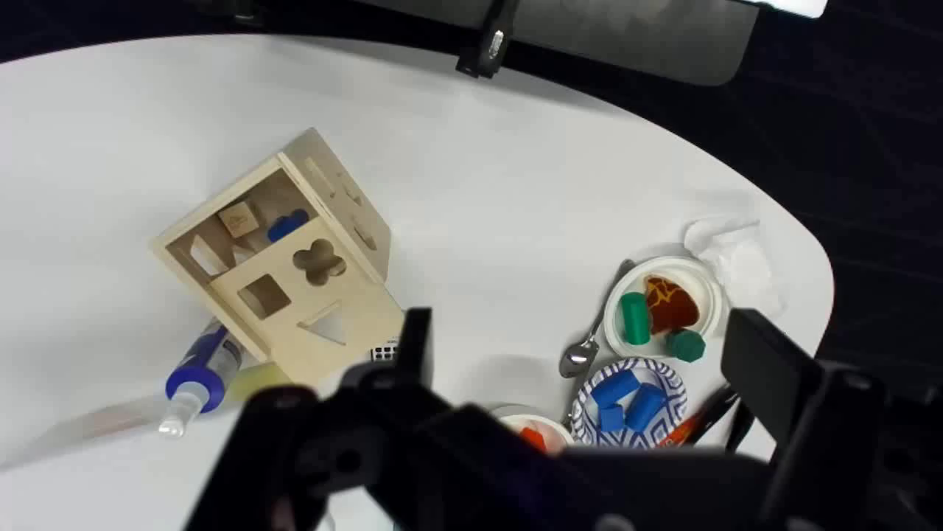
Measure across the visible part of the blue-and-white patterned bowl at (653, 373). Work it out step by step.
True span ≈ 15.4 cm
Edge pixels: (574, 399), (687, 405)
Apparent span = √((687 − 574)² + (405 − 399)²) = 113 px
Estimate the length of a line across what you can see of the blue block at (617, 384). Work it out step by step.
True span ≈ 6.0 cm
Edge pixels: (594, 400), (633, 375)
Apparent span = √((633 − 594)² + (400 − 375)²) = 46 px
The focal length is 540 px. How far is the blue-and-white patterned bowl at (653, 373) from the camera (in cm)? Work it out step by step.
Depth = focal length × true span / apparent span = 540 × 15.4 / 113 = 73.6 cm
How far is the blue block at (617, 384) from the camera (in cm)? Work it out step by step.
Depth = focal length × true span / apparent span = 540 × 6.0 / 46 = 70.4 cm
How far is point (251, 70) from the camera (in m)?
0.532
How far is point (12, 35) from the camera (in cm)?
107.6
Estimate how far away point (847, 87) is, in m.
1.466
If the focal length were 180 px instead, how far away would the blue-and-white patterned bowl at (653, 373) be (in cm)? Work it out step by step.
Depth = focal length × true span / apparent span = 180 × 15.4 / 113 = 24.5 cm
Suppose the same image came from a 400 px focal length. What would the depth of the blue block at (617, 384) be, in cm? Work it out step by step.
Depth = focal length × true span / apparent span = 400 × 6.0 / 46 = 52.2 cm
